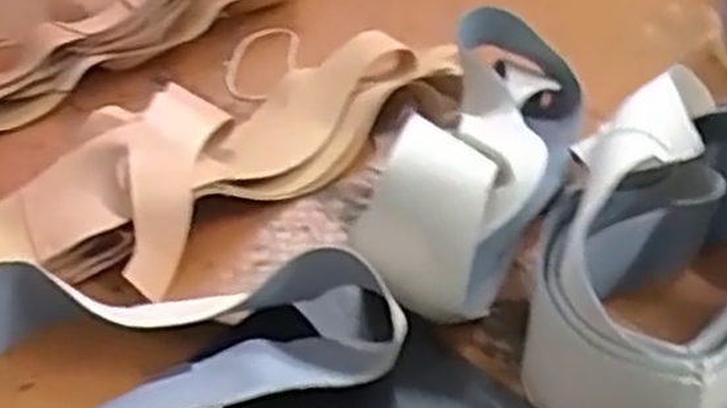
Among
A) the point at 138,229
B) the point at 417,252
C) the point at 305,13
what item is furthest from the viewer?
the point at 305,13

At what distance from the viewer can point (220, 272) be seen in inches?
20.99

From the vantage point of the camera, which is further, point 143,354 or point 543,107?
point 543,107

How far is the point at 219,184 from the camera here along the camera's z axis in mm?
540

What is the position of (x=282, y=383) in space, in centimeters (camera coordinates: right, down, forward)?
(-3.7, 8.2, 42.3)

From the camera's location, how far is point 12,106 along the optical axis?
2.077 ft

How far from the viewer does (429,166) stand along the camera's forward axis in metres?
0.439

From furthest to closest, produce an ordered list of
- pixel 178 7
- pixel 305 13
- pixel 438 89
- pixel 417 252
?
1. pixel 305 13
2. pixel 178 7
3. pixel 438 89
4. pixel 417 252

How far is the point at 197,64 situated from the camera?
2.201 ft

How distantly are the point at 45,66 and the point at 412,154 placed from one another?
12.66 inches

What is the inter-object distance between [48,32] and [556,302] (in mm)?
424

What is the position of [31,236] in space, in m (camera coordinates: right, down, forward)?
(-0.182, 0.018, 0.502)

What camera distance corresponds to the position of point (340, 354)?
44.8cm

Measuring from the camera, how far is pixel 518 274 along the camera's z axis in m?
0.523

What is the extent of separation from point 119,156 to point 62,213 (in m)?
0.045

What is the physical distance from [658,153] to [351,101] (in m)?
0.230

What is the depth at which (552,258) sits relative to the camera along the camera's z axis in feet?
1.482

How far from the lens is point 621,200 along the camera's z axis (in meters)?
0.487

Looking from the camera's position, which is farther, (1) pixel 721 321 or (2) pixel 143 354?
(2) pixel 143 354

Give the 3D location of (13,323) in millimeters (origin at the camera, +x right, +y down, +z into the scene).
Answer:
(-181, 62, 473)

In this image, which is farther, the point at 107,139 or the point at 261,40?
the point at 261,40

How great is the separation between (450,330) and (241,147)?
20.0 cm

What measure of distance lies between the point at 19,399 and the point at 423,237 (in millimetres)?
221
